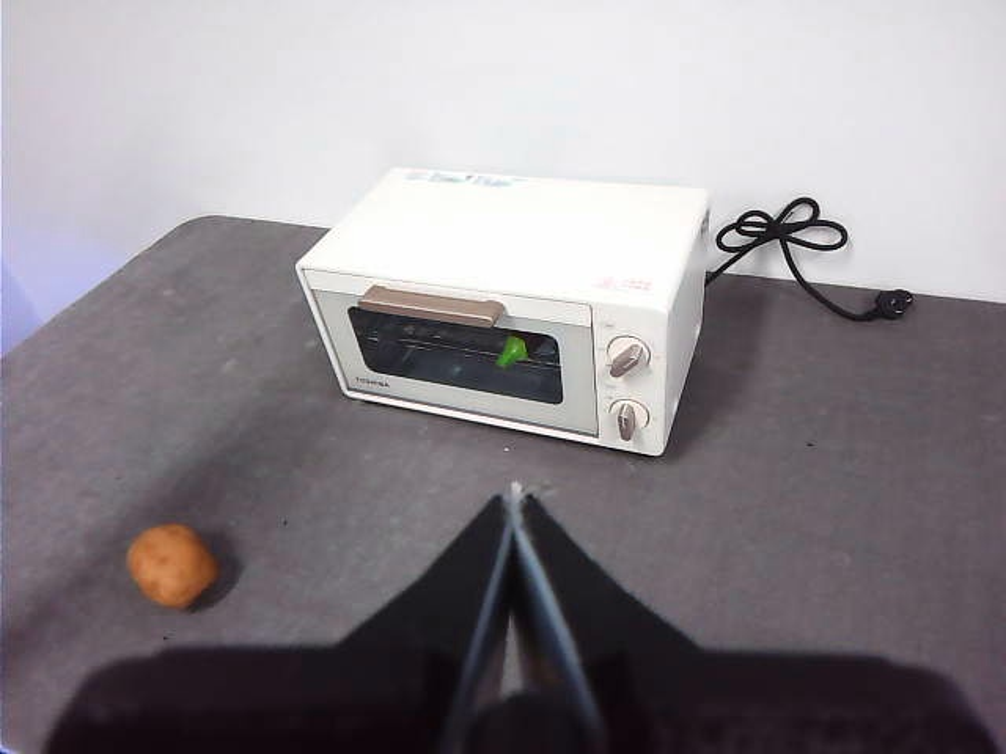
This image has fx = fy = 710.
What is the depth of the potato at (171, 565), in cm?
65.9
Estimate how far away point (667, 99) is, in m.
0.84
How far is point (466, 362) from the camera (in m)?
0.69
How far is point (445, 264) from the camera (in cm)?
64.5
